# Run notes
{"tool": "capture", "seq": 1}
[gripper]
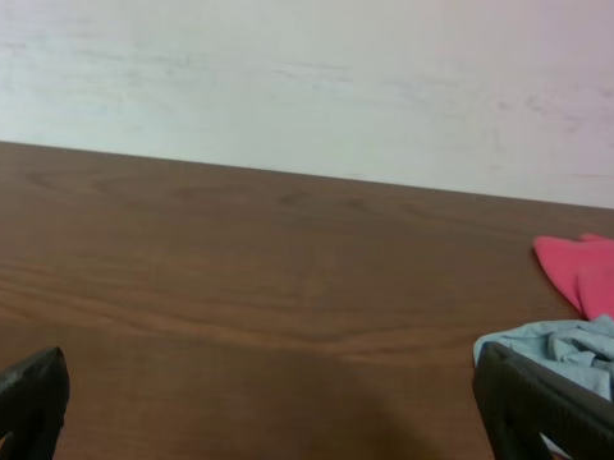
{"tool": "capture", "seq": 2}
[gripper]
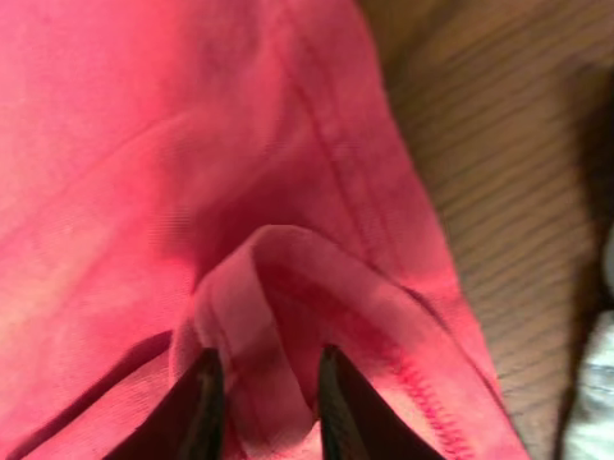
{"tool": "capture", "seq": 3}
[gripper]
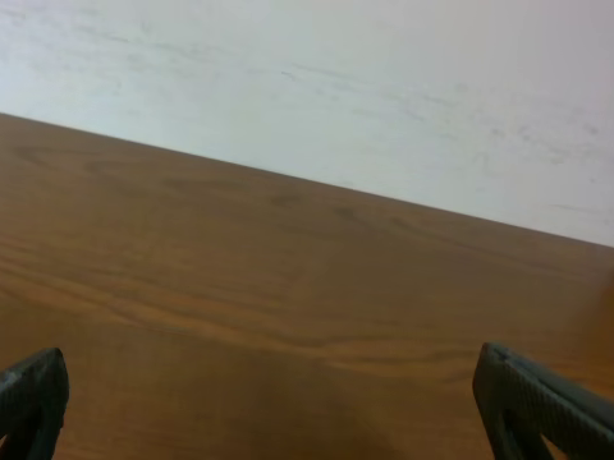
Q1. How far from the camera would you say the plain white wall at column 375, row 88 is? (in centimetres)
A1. 53.9

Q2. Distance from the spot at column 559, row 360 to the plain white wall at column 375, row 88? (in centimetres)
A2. 36.0

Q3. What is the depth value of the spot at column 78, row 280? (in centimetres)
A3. 32.2

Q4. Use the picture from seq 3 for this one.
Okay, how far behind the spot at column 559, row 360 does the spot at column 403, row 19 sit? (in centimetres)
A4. 10.3

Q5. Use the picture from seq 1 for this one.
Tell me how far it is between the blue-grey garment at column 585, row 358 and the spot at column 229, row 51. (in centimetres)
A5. 48.2

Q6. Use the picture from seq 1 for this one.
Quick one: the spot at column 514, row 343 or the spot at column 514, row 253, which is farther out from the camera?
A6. spot at column 514, row 253

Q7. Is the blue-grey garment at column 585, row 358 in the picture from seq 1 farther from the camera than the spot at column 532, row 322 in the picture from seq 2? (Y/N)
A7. Y

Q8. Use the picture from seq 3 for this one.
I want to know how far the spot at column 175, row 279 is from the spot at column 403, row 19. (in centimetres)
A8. 40.1

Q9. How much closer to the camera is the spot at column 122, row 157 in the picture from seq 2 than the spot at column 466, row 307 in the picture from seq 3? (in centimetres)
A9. 32.7

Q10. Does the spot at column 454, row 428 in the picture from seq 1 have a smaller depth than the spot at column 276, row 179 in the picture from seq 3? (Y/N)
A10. Y

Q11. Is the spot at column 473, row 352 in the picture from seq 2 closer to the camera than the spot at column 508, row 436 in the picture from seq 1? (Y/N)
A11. N

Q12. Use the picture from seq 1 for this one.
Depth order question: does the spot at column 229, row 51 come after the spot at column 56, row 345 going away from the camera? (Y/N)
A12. Y

